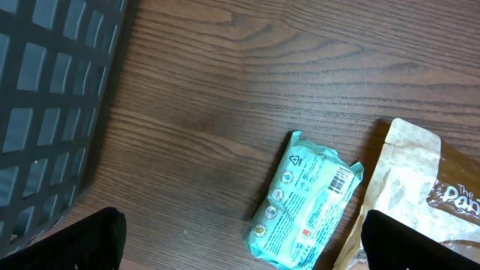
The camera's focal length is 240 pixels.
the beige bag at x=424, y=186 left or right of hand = right
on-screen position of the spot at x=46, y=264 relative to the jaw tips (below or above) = below
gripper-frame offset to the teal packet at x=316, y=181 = right by 2.8 inches, down by 2.6 inches, forward by 4.5 inches
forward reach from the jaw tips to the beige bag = 3.5 inches
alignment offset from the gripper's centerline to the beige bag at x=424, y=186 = right by 5.9 inches, down by 2.0 inches
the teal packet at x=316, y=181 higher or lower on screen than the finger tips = higher
